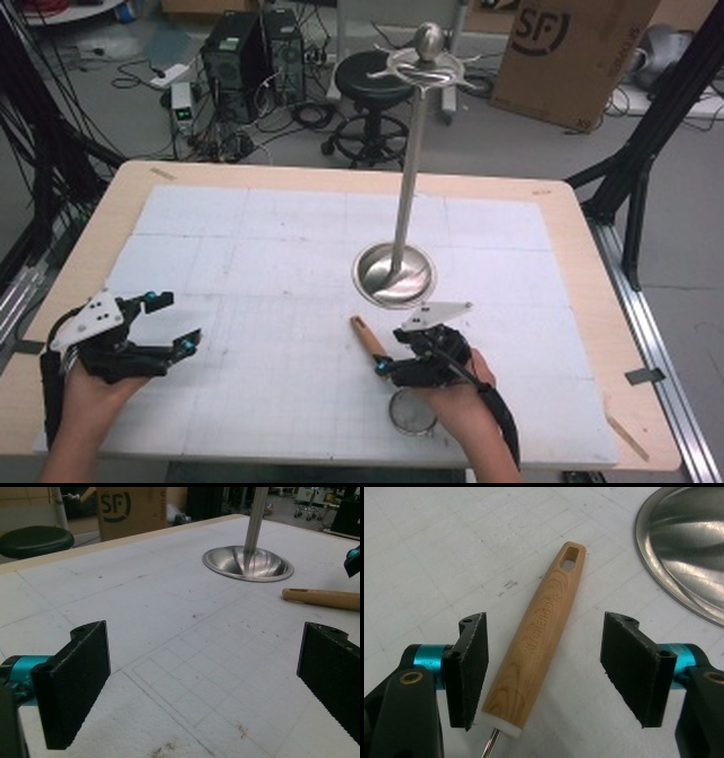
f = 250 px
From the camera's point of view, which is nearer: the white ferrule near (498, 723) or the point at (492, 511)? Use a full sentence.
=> Between the white ferrule near (498, 723) and the point at (492, 511), the lens is nearest to the white ferrule near (498, 723).
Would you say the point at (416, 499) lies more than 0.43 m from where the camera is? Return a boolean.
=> False
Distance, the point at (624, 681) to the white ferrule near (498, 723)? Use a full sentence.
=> In the real scene, the point at (624, 681) and the white ferrule near (498, 723) are separated by 0.059 m, point to point.
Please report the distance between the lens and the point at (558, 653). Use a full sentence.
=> In this image, the depth of the point at (558, 653) is roughly 0.138 m.
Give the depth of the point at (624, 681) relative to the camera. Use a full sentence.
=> The camera sees the point at (624, 681) at a depth of 0.082 m.
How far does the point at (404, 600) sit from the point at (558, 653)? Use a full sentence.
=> The real-world distance between the point at (558, 653) and the point at (404, 600) is approximately 0.107 m.
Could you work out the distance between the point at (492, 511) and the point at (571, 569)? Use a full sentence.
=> Taking depth into account, the point at (492, 511) and the point at (571, 569) are 0.092 m apart.
